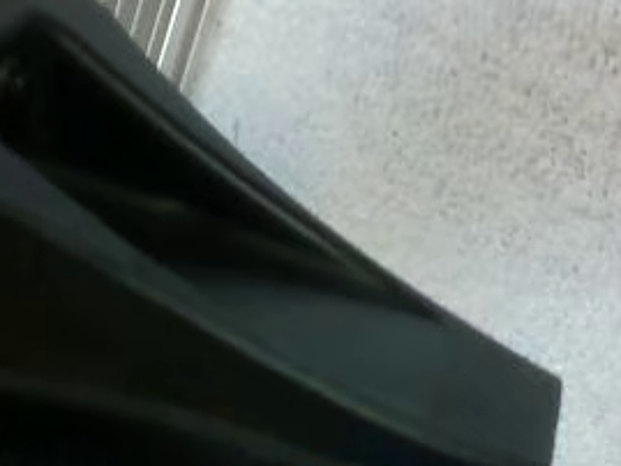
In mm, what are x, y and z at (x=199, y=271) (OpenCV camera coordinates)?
(-12, 4, 149)

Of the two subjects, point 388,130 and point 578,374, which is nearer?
point 578,374

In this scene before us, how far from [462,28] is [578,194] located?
0.081m

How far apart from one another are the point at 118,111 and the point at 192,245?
0.056 ft

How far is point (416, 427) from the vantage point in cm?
13.1

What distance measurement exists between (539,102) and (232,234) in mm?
285

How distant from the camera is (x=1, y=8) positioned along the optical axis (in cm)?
15.3

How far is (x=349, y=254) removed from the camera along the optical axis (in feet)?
0.515

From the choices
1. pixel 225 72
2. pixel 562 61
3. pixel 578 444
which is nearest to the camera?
pixel 578 444

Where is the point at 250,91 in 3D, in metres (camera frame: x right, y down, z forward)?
(-0.024, -0.056, 0.563)

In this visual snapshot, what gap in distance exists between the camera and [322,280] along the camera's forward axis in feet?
0.504

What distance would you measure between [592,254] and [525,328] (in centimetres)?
3.2

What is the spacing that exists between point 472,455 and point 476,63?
1.099 feet

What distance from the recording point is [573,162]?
414mm

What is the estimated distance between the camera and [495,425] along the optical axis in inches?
5.41

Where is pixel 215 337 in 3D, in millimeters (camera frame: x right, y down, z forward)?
(-9, 10, 128)

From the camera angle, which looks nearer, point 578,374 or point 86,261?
point 86,261

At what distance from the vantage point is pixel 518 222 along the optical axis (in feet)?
1.410

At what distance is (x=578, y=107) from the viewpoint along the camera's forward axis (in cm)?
41.6

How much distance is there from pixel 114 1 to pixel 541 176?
10.79 inches

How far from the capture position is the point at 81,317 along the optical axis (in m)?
0.127

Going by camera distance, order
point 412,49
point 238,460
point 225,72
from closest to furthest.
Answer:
point 238,460
point 412,49
point 225,72
